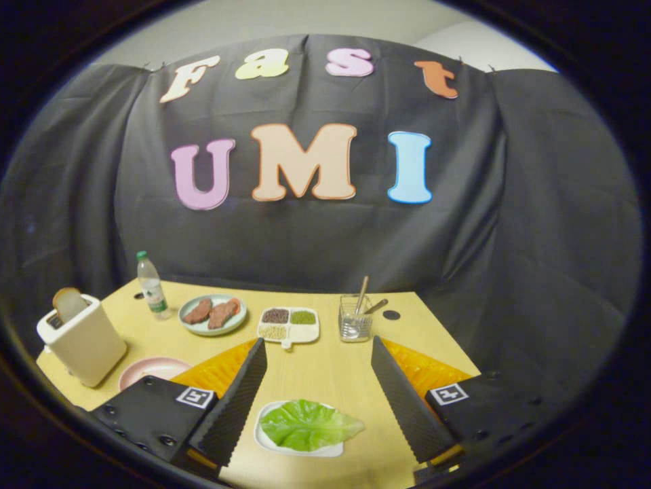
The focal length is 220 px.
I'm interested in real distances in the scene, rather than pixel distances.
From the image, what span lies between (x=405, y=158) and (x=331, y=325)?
2.189 feet

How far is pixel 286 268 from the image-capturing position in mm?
824

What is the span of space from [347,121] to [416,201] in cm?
40.3

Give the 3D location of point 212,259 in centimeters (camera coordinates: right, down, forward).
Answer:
(-45.5, 6.7, 81.5)

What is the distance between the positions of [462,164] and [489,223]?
282 mm

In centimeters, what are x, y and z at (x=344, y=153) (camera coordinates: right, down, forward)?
(6.3, -35.4, 69.8)

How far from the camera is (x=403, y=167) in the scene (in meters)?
0.700

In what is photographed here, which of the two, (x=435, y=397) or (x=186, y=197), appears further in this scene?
(x=186, y=197)

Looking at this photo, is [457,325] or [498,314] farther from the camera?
[457,325]

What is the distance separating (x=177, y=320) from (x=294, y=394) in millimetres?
433

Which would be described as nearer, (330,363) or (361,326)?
(330,363)

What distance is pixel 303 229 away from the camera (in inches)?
30.78

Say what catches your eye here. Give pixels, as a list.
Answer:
- tray (327, 450)

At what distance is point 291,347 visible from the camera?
1.566 feet

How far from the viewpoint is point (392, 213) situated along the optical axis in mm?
758

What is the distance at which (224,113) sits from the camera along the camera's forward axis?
646mm

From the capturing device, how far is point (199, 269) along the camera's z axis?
32.48 inches

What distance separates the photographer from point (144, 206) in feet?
2.380
